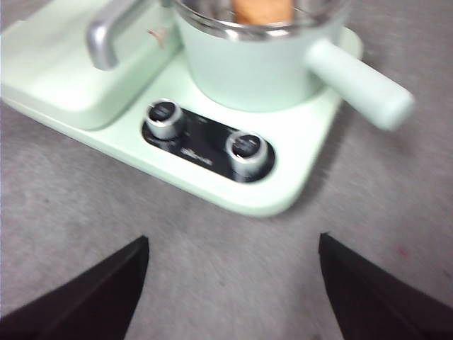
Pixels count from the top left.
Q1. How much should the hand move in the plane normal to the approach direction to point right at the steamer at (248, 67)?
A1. 1.3cm right; 5.5cm up.

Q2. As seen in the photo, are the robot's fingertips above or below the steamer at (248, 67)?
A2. Below.

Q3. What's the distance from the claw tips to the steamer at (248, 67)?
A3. 18.3cm.

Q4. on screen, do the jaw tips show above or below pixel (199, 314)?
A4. Above.

